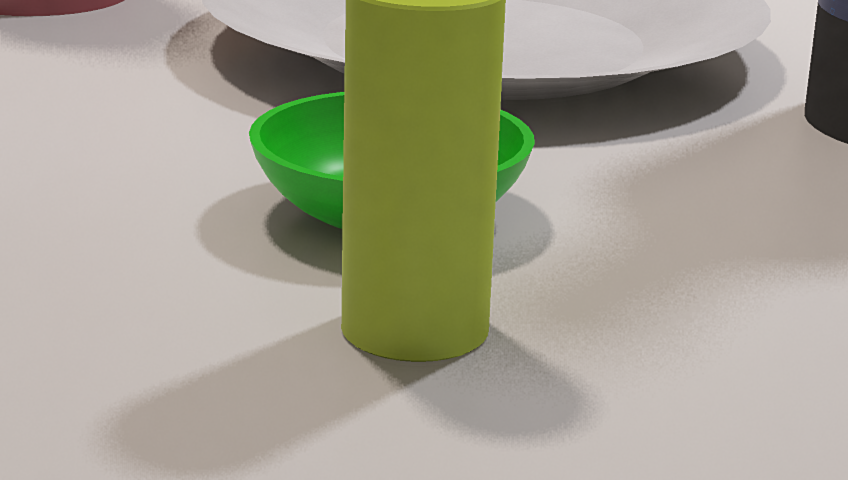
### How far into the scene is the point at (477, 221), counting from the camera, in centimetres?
Around 39.6 centimetres

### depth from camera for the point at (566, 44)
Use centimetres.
Around 64.4 centimetres

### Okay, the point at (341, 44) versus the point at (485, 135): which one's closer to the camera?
The point at (485, 135)

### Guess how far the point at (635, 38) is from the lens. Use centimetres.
Around 65.5 centimetres

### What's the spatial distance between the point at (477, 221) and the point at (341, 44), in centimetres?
Around 25.3 centimetres

